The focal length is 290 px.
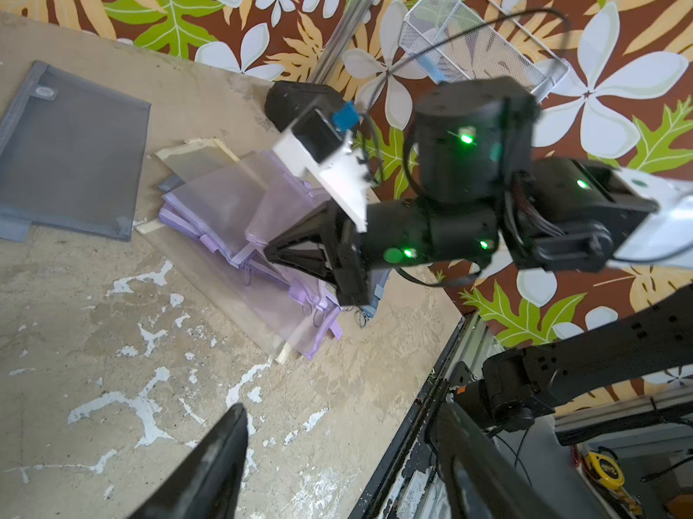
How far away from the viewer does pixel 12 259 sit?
0.810 ft

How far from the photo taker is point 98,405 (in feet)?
0.770

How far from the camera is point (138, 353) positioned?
269 millimetres

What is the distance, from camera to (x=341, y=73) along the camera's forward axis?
800mm

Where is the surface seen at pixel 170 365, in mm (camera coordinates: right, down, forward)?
(-168, 95, 279)

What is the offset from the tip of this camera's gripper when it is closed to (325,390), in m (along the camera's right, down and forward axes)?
(-0.026, 0.105, 0.273)

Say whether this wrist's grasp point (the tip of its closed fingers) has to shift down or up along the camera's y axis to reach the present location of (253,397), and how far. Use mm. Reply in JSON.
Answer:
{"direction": "down", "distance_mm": 88}

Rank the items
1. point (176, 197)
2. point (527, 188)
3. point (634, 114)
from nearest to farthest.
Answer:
point (527, 188) → point (176, 197) → point (634, 114)

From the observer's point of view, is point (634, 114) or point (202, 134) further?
point (634, 114)

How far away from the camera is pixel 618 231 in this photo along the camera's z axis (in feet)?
0.656

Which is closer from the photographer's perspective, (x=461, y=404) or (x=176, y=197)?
(x=176, y=197)

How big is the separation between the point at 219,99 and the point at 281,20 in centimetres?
24.4

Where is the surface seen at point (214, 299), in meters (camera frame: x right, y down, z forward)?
(-0.154, 0.043, 0.339)

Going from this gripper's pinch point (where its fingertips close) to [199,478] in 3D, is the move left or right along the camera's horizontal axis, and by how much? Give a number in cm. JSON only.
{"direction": "left", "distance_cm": 3.2}

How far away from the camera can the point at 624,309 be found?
57.6cm

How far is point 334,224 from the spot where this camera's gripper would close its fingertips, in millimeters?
163

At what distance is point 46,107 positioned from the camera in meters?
0.326

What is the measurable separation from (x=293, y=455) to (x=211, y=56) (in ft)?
2.258

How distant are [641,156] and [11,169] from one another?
0.871m

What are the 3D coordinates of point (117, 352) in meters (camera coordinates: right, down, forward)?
(-0.205, 0.077, 0.259)

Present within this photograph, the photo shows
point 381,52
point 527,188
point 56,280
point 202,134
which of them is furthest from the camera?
point 381,52

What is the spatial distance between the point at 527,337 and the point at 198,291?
27.90 inches

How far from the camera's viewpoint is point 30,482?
19.5 cm

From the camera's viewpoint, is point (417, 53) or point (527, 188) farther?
point (417, 53)

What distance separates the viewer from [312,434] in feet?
1.085

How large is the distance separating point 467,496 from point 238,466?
0.066m

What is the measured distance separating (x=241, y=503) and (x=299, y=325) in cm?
17.7
